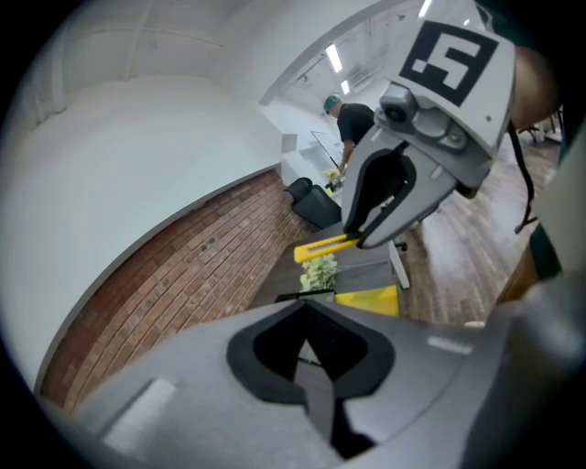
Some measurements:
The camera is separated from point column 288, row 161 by 1.42 m.
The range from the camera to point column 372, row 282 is 0.39 m.
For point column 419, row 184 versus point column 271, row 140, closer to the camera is point column 419, row 184.
